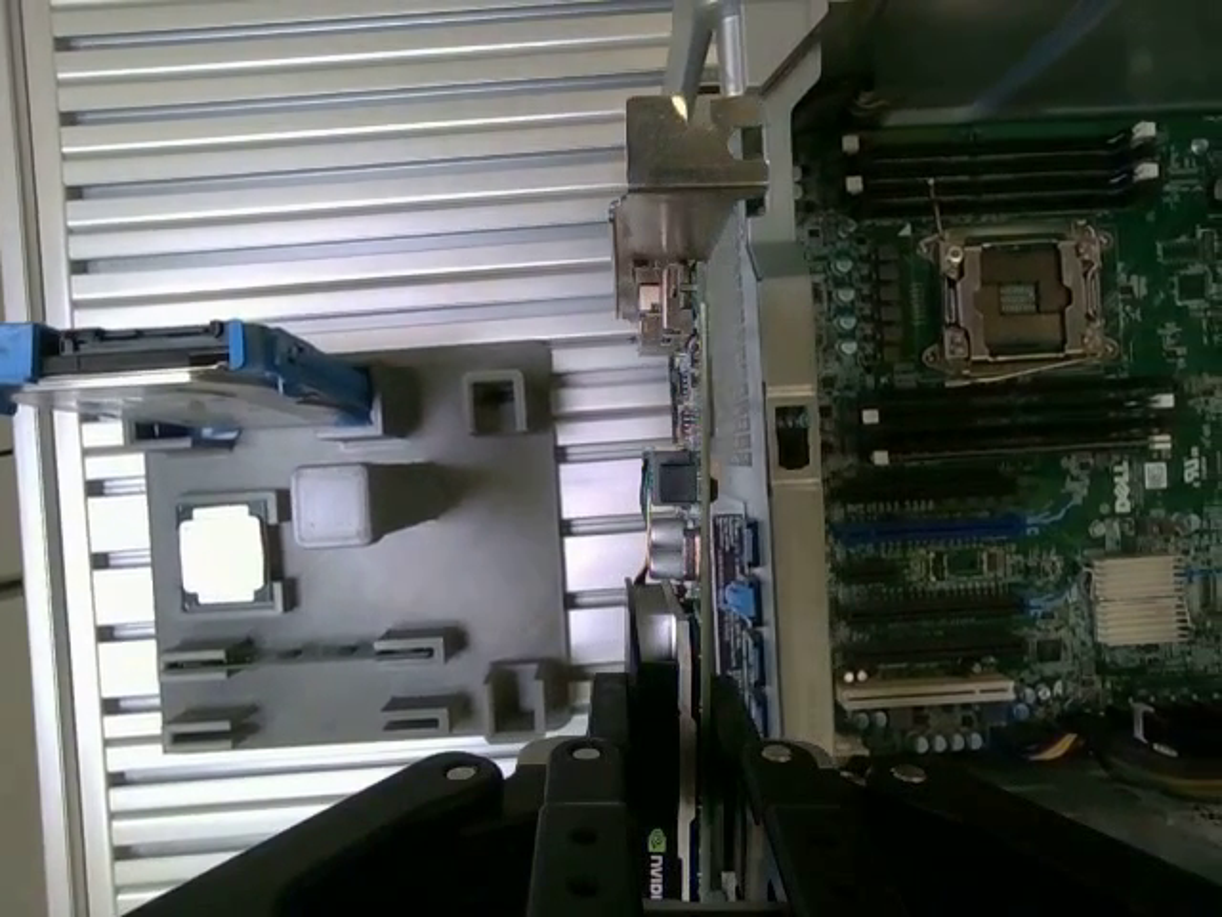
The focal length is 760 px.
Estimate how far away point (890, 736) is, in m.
0.385
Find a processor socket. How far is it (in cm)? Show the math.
Location: (1020, 285)
Edge pixels: (942, 305), (1100, 299)
Size in pixels = sqrt((1100 - 942)**2 + (305 - 299)**2) = 158 px
Real size ~ 8.2 cm
Distance from the camera = focal length * real size / size in pixels = 760 * 8.2 / 158 = 39.4 cm
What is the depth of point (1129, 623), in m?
0.383
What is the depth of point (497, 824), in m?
0.102
